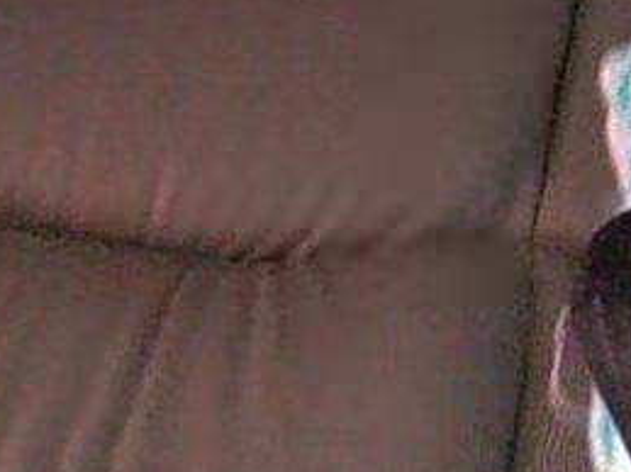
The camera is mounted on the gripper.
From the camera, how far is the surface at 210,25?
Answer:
About 46.7 cm from the camera.
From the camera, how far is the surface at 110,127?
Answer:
About 44.4 cm from the camera.
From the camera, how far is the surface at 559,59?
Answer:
About 45.7 cm from the camera.
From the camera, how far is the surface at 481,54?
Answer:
About 45.1 cm from the camera.
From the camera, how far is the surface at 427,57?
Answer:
About 45.2 cm from the camera.
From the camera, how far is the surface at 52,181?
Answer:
About 43.7 cm from the camera.
